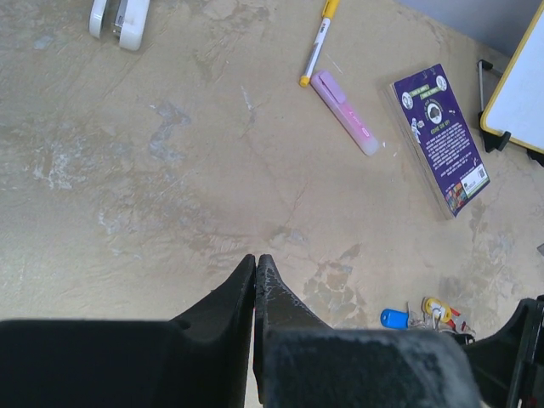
Input: Quick one: depth of the surface at 410,358?
Output: ~3.1 cm
Input: dist the surface at 410,358 to the surface at 69,225?
Output: ~28.8 cm
Input: Quick one: how much further out is the surface at 325,113 than the surface at 94,33?
Output: ~12.1 cm
Input: What distance separates the surface at 343,293 from the camera?
Output: ~37.2 cm
Input: Depth of the surface at 69,225 from the viewer?
Output: ~25.8 cm
